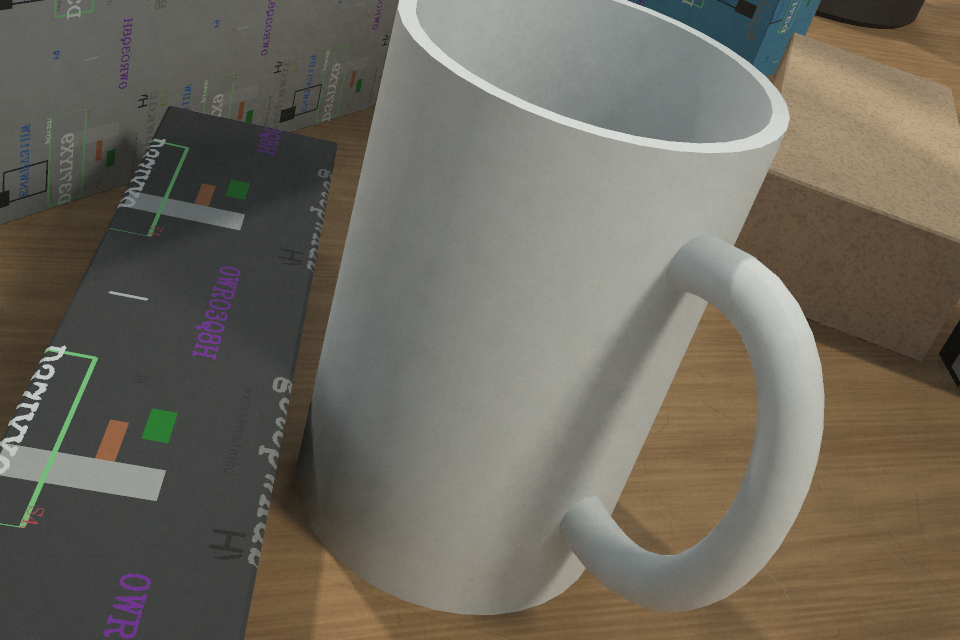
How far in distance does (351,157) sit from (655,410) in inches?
7.31

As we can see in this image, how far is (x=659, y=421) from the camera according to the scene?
0.290 meters

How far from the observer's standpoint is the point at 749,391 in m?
0.312

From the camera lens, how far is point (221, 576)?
169mm

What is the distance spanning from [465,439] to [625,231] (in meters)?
0.049

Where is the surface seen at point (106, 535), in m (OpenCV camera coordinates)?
(-0.058, 0.033, 0.170)

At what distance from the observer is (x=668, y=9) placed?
1.733 feet

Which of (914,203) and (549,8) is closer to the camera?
(549,8)

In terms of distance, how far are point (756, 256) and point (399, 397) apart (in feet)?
0.610

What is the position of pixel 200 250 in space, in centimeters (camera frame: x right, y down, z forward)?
(-6.1, -1.5, 23.8)

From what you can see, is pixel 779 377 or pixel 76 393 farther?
pixel 76 393

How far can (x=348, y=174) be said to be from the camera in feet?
1.163

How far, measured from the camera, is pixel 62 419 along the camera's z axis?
18.8 centimetres

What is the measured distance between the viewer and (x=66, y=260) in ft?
0.920

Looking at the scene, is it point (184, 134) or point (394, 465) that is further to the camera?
point (184, 134)

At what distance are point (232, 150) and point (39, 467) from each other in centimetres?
12.0

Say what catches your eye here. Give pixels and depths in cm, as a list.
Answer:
- mug (548, 308): 17.8 cm

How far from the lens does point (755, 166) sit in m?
0.176
